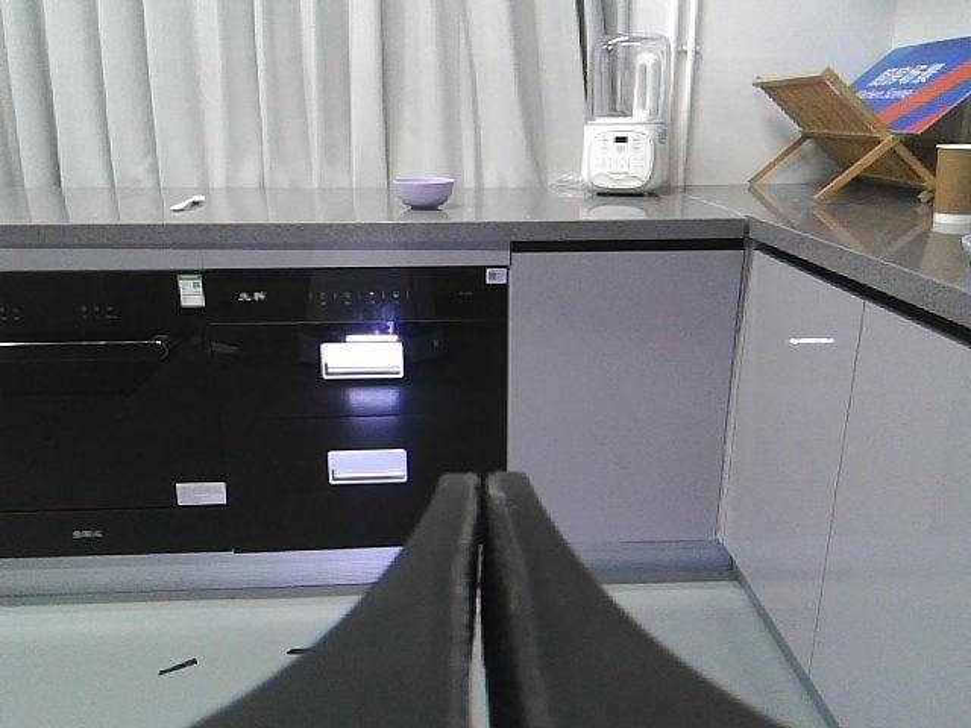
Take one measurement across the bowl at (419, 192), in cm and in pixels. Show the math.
True size ≈ 11.3 cm
Edge pixels: (396, 192), (451, 192)
Size in pixels = 451 - 396 = 55 px
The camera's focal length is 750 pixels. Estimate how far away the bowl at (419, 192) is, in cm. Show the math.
Distance = focal length * true size / size in pixels = 750 * 11.3 / 55 = 154.1 cm
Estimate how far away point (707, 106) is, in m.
2.01
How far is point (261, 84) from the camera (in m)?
1.93
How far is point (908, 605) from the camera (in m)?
0.96
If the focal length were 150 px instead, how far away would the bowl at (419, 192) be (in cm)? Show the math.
Distance = focal length * true size / size in pixels = 150 * 11.3 / 55 = 30.8 cm
